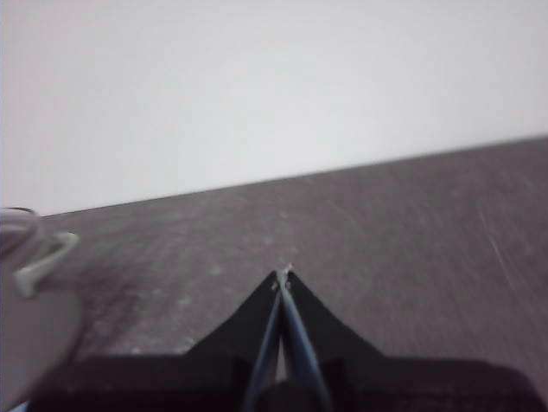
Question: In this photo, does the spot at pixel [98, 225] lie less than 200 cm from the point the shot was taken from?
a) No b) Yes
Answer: b)

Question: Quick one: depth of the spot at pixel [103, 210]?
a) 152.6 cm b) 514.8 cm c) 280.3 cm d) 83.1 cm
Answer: d)

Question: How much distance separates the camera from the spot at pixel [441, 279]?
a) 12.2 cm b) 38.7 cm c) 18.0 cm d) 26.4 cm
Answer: b)

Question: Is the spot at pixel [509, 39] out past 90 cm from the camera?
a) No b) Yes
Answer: a)

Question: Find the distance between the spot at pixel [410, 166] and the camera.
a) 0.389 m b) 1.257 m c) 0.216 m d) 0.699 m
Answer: d)

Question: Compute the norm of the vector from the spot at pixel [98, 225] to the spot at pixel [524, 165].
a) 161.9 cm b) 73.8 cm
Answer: b)

